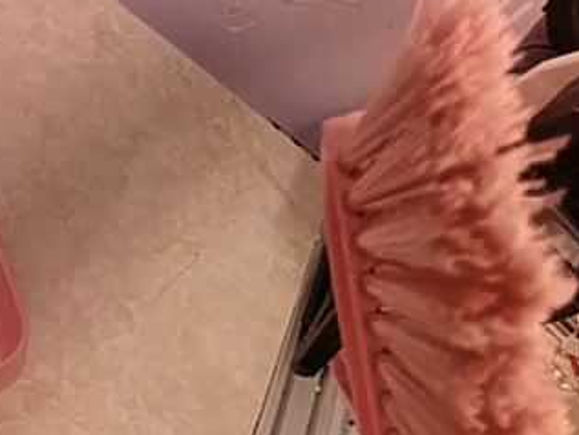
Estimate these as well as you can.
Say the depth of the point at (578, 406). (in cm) 79.5 centimetres
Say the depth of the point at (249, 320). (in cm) 51.1 centimetres
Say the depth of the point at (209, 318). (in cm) 48.5 centimetres
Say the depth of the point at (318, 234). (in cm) 64.4 centimetres
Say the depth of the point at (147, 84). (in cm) 61.0 centimetres
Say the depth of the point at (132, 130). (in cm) 55.6 centimetres
